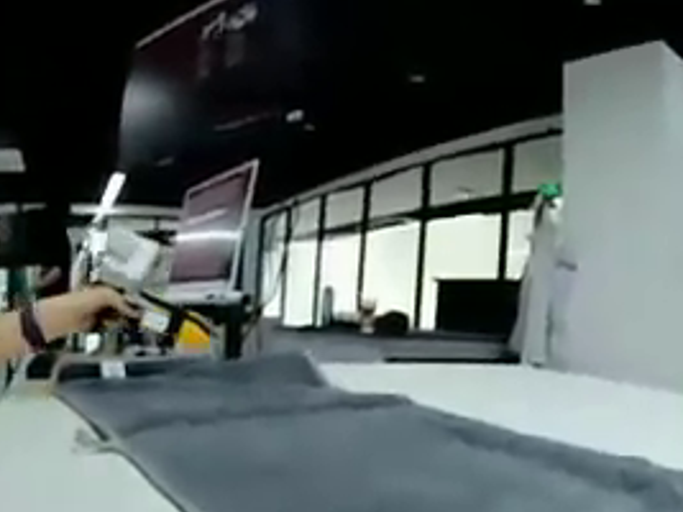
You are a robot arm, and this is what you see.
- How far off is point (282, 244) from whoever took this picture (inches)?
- 260.3 inches
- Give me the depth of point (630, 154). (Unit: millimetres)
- 2770 millimetres
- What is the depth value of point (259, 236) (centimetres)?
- 675.5 centimetres
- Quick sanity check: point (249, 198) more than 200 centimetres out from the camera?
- No
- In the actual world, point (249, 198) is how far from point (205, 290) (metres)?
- 0.189 metres
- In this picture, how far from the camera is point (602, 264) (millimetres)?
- 2820 millimetres
